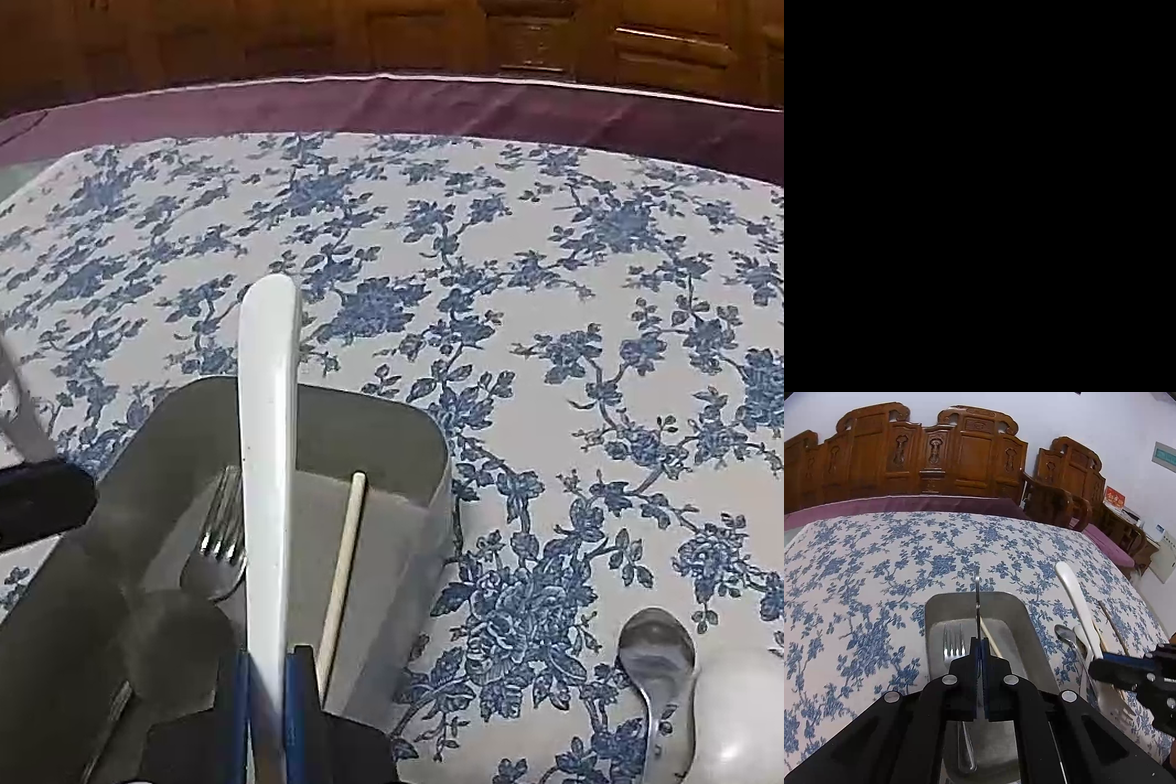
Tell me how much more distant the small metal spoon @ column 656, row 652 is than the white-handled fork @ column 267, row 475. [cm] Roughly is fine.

10cm.

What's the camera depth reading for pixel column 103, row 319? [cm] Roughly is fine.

42cm.

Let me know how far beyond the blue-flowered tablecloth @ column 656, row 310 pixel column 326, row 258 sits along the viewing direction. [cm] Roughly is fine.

7cm.

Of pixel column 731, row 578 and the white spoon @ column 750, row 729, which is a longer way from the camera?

Pixel column 731, row 578.

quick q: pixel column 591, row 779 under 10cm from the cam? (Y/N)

N.

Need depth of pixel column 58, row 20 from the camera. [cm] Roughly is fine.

131cm.

